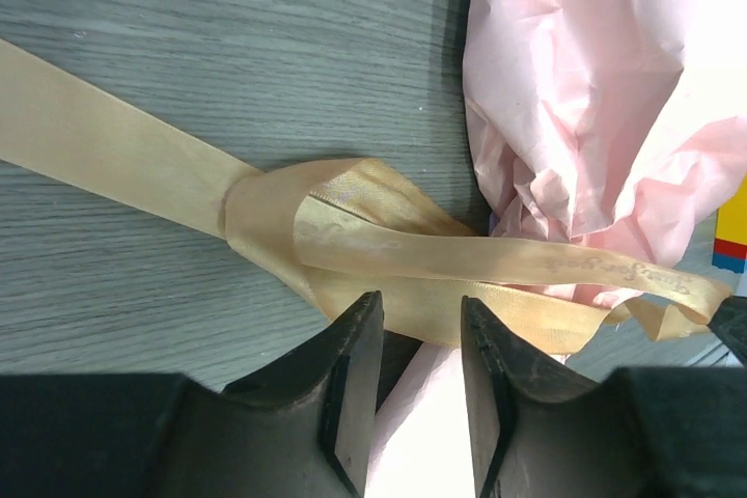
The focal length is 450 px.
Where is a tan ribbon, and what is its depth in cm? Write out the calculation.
Pixel: (331, 222)
Opposite edges: (310, 302), (361, 159)
Apparent size = √((361 − 310)² + (302 − 159)²) = 152 px
Actual size ≈ 5.4 cm
Depth = focal length × actual size / apparent size = 450 × 5.4 / 152 = 16.0 cm
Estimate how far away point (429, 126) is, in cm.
19.1
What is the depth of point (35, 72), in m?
0.109
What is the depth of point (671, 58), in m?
0.156
